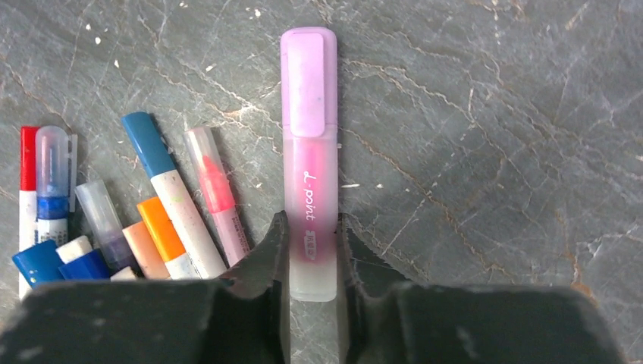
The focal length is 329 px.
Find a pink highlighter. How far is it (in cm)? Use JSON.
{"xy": [310, 181], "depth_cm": 13.5}
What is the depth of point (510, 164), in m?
0.14
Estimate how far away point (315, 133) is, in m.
0.13
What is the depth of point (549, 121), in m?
0.14
